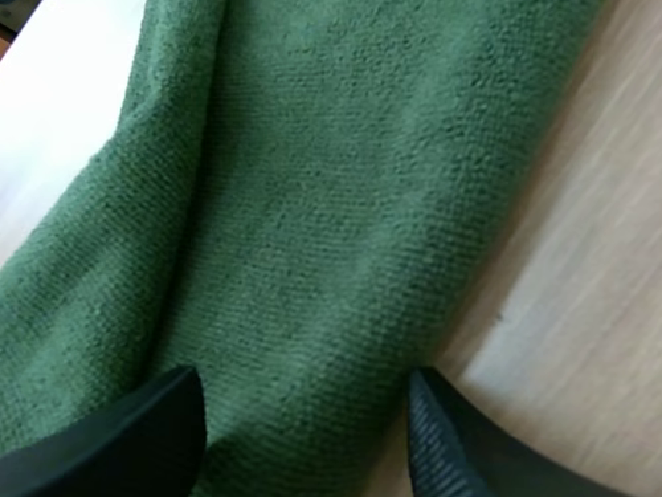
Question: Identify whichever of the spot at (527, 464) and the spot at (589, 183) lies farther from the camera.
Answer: spot at (589, 183)

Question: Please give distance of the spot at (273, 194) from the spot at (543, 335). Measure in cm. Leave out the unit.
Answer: 9.2

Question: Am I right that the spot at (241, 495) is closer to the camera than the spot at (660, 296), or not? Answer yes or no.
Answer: no

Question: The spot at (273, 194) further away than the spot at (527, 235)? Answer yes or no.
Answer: yes

